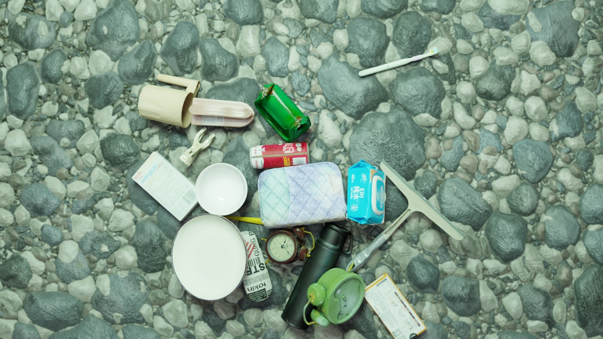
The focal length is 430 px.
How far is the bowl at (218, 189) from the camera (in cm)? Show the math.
Opposite edges: (221, 162), (221, 216)
Actual size across the line of sight: about 12.3 cm
Size in the image = 216 - 162 = 54 px
Distance = focal length * actual size / size in the image = 430 * 12.3 / 54 = 97.9 cm
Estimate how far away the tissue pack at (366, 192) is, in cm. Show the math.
Opposite edges: (364, 160), (361, 224)
Actual size across the line of sight: about 14.1 cm
Size in the image = sqrt((364 - 361)^2 + (224 - 160)^2) = 64 px
Distance = focal length * actual size / size in the image = 430 * 14.1 / 64 = 94.7 cm
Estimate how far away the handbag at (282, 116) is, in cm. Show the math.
Opposite edges: (262, 88), (304, 132)
Actual size across the line of sight: about 13.7 cm
Size in the image = sqrt((304 - 262)^2 + (132 - 88)^2) = 61 px
Distance = focal length * actual size / size in the image = 430 * 13.7 / 61 = 96.6 cm
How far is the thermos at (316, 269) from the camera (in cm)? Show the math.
Opposite edges: (343, 227), (289, 325)
Actual size across the line of sight: about 25.6 cm
Size in the image = sqrt((343 - 289)^2 + (325 - 227)^2) = 112 px
Distance = focal length * actual size / size in the image = 430 * 25.6 / 112 = 98.3 cm
